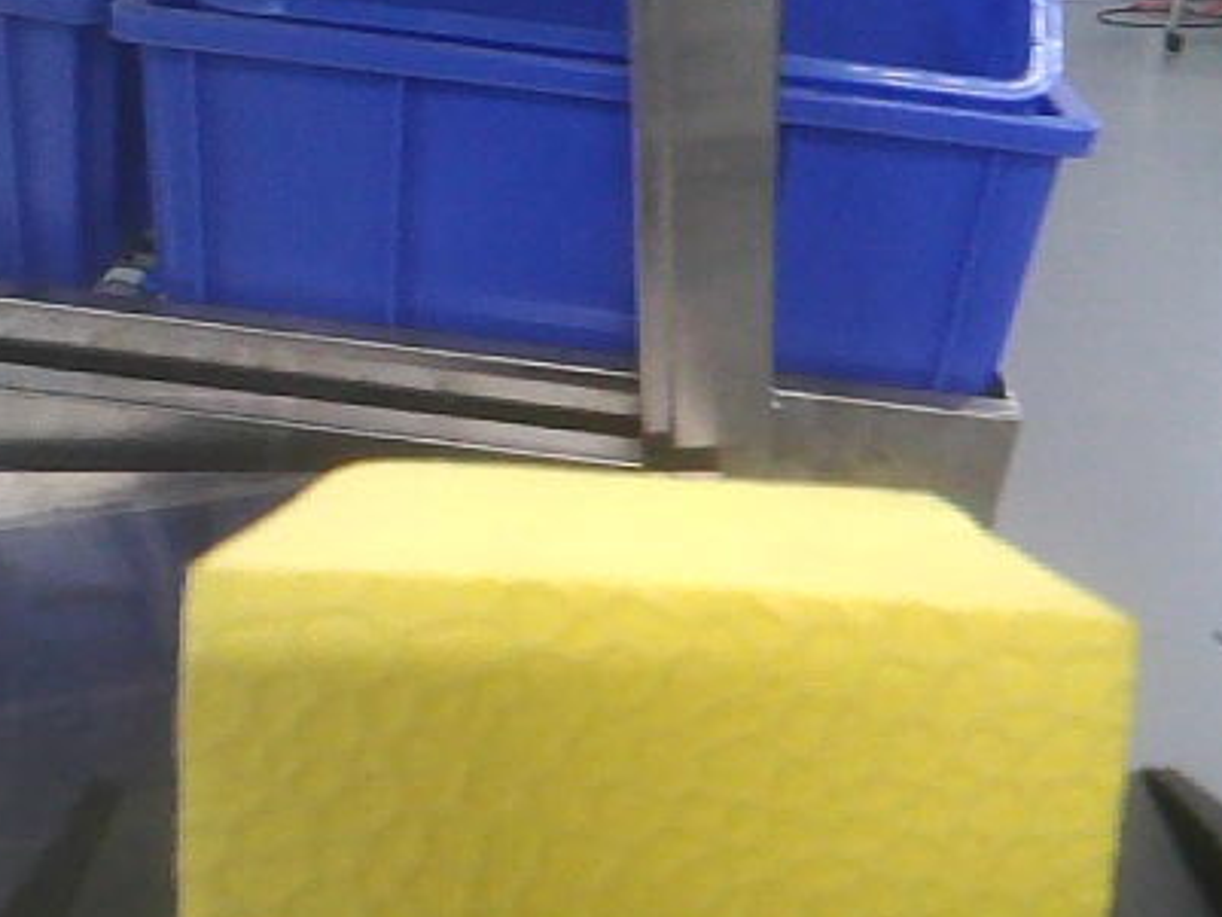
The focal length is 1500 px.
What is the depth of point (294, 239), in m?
0.738
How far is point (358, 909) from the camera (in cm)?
8.4
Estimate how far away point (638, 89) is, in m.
0.625
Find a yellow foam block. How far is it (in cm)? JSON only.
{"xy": [650, 824], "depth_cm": 8.4}
